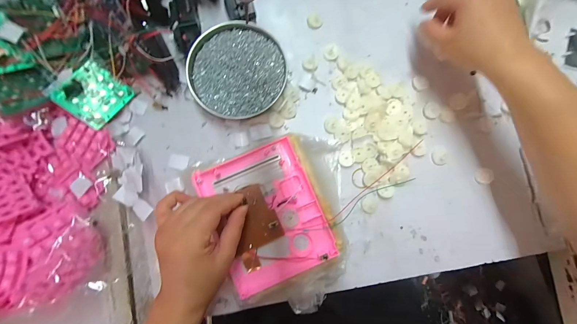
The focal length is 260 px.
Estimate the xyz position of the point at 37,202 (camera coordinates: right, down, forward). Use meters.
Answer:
(-0.301, 0.048, 0.311)

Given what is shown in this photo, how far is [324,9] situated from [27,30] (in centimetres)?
38.9

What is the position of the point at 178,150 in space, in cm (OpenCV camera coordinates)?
(-15.8, -1.6, 37.3)

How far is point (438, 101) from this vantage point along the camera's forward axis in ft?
1.24

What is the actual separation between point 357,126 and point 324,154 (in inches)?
2.47

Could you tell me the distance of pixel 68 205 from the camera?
1.028 feet

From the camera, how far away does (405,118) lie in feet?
1.21

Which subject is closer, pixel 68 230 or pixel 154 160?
pixel 68 230

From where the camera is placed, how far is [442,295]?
61.7 cm

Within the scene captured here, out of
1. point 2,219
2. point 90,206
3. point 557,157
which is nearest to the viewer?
point 557,157

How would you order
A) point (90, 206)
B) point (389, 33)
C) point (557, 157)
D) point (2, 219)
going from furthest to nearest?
point (389, 33) > point (90, 206) > point (2, 219) > point (557, 157)

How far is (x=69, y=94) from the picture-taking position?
33.5 centimetres

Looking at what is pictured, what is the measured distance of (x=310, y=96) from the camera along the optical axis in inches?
15.03

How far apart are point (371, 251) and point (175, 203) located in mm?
264

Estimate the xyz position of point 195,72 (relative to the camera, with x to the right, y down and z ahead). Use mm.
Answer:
(-131, -127, 368)

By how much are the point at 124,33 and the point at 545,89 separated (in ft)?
1.51

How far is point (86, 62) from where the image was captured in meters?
0.35

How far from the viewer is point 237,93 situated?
0.38 metres

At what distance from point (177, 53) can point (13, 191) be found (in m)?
0.26

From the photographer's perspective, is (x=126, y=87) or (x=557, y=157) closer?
(x=557, y=157)

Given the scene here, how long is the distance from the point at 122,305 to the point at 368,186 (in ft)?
1.21

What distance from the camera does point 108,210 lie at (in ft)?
1.14
